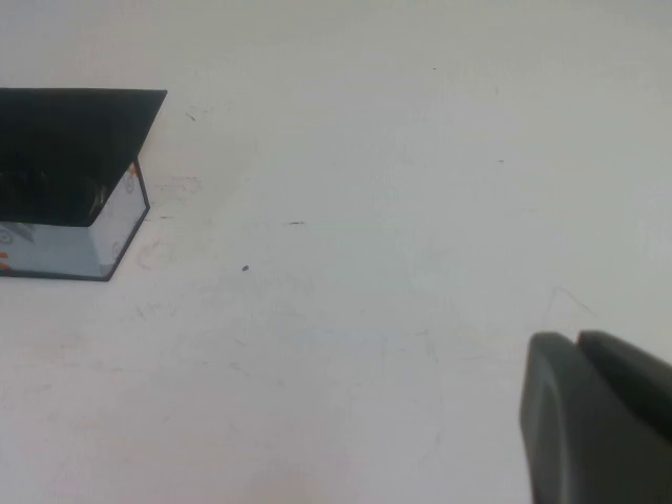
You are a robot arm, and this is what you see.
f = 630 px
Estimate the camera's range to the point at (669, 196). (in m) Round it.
0.36 m

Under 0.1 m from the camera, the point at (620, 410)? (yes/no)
Yes

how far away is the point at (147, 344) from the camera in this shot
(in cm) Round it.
29 cm

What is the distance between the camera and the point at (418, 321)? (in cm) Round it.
30 cm

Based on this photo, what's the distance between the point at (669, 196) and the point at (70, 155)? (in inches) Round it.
13 in

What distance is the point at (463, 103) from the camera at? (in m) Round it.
0.47 m

